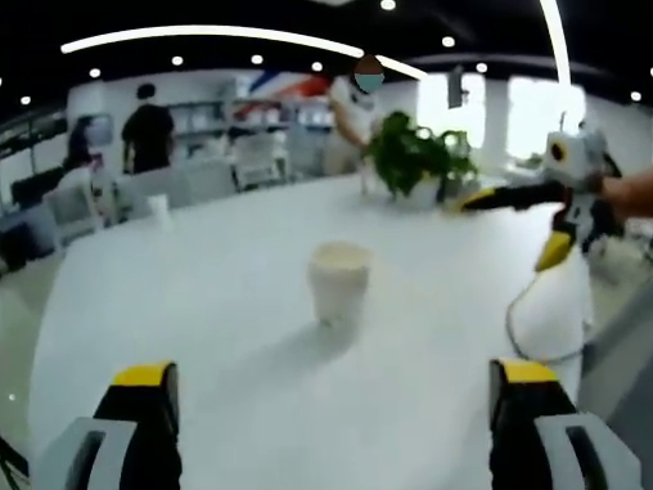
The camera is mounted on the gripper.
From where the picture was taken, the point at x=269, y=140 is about 3021 mm away.
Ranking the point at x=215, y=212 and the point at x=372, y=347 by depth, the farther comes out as the point at x=215, y=212.
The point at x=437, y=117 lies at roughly 5166 mm from the camera.
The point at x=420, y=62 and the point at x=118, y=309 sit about 5928 mm from each other.
